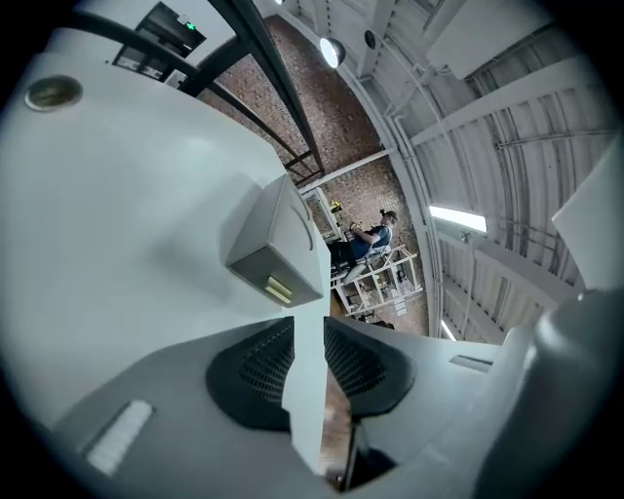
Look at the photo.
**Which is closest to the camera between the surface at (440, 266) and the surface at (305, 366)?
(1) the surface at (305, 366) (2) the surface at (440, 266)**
1

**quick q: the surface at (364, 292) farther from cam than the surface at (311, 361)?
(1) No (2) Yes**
2

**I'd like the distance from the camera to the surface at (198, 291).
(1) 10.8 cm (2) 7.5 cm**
1

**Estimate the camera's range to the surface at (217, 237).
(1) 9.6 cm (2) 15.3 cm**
2

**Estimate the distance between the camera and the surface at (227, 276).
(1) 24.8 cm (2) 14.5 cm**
2

